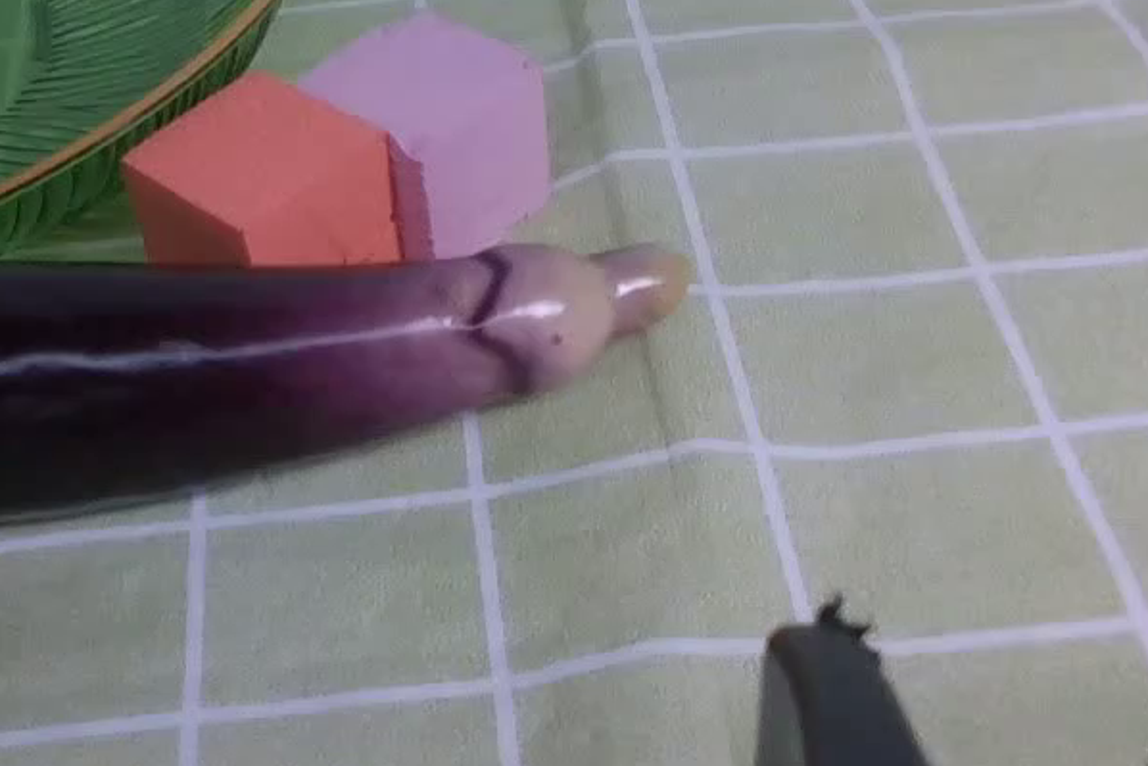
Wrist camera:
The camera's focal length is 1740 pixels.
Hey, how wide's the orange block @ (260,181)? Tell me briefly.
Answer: To grasp the orange block @ (260,181), the gripper must open about 4.8cm.
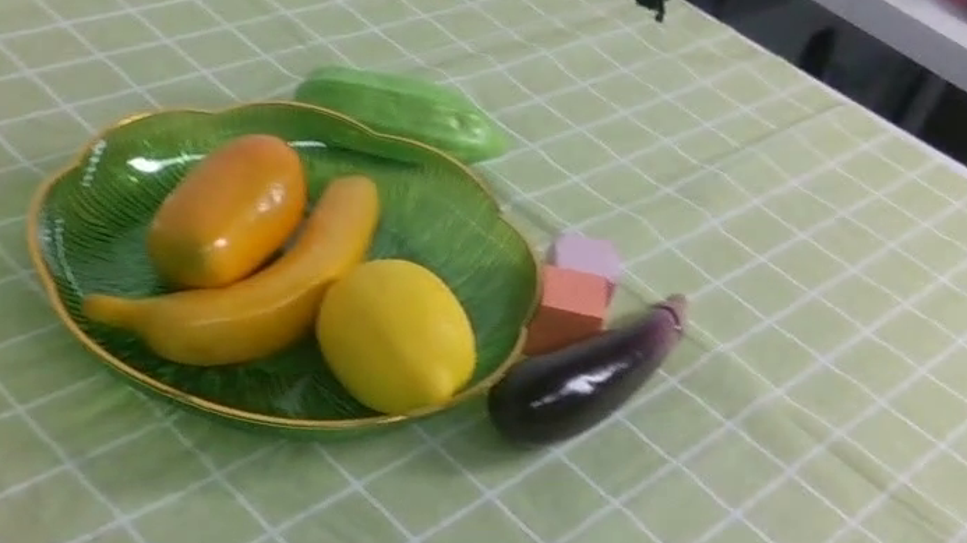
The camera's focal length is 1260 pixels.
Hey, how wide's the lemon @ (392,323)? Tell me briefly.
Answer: To grasp the lemon @ (392,323), the gripper must open about 6.4cm.
